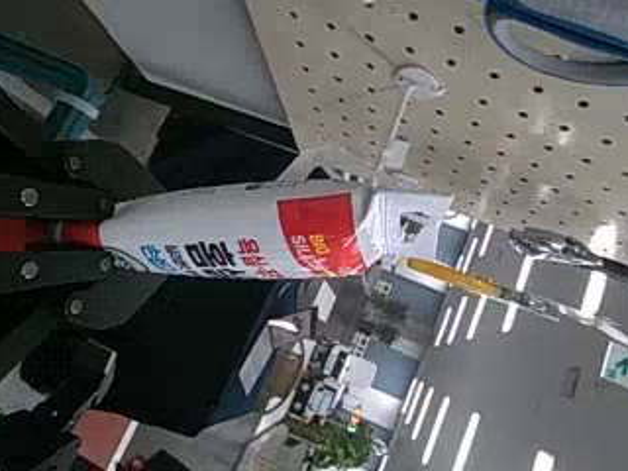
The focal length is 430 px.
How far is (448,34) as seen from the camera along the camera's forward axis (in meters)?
0.253

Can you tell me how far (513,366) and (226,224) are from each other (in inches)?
152.14

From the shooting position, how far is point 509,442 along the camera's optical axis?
122.13 inches

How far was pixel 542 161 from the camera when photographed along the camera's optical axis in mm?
327

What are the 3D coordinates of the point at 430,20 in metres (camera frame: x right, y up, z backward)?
(0.070, 0.129, -0.249)

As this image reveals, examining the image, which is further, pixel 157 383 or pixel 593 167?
pixel 157 383

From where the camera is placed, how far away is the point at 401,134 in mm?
386

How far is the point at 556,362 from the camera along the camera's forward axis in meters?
2.957

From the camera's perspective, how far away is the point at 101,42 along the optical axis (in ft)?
1.758

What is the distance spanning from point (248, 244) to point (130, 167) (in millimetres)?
53

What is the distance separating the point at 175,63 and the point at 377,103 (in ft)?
0.962

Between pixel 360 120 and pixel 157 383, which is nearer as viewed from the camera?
pixel 360 120

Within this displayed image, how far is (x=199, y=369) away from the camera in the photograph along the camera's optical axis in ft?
4.882

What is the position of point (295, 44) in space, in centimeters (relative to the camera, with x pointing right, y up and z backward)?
(-1.4, 14.8, -33.2)

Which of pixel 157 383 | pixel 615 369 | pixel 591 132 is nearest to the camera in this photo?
pixel 591 132

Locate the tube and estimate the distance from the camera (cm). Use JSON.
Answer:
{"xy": [246, 236], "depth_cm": 9.6}

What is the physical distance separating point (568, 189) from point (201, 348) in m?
1.383

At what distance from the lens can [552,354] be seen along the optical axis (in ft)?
9.938
